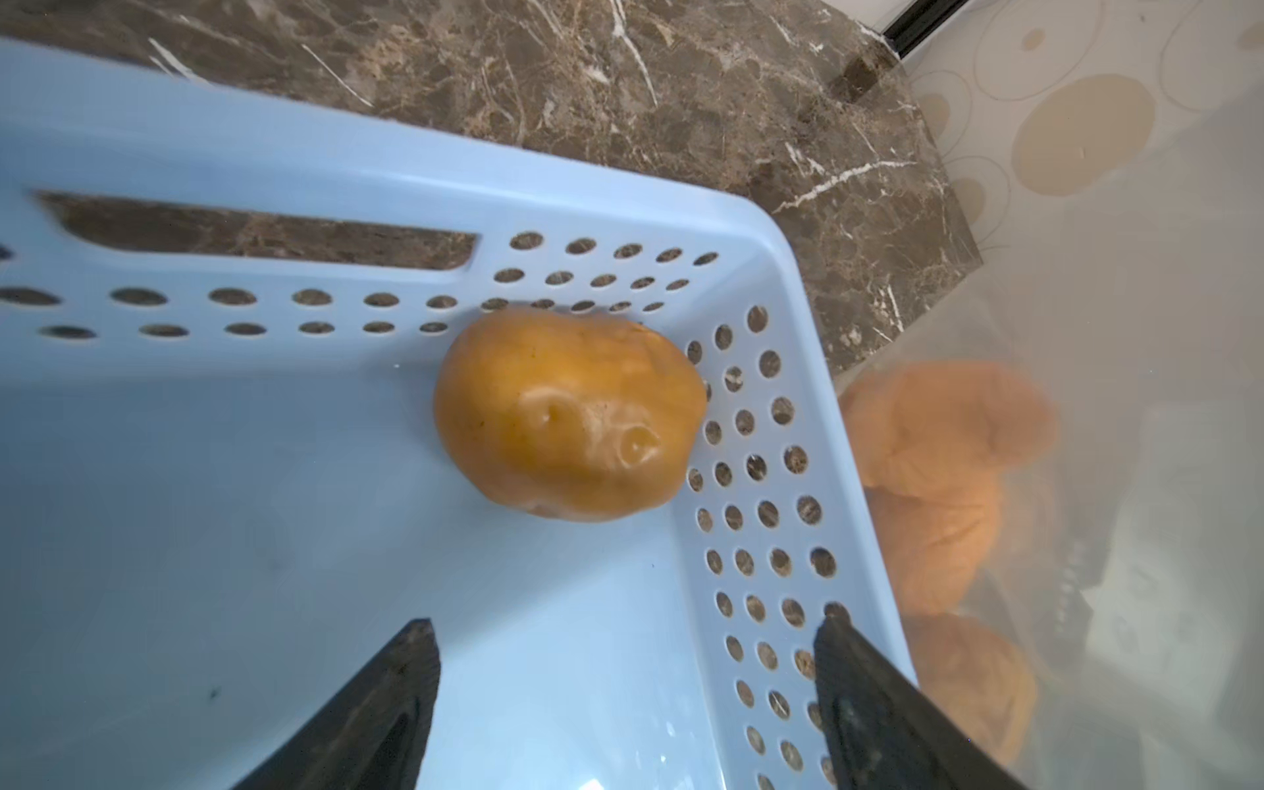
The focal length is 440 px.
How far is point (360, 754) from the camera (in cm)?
6.8
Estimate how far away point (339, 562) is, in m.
0.12
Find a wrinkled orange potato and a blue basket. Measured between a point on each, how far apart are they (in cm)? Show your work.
Wrinkled orange potato: pixel (568, 399), depth ≈ 11.9 cm
Blue basket: pixel (239, 508), depth ≈ 11.7 cm
Gap across the image ≈ 9.1 cm
Depth gap = 11.9 - 11.7 = 0.2 cm
Total distance = √(gap across the image² + depth gap²) = √(9.1² + 0.2²) = 9.1 cm
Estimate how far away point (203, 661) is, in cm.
10.7
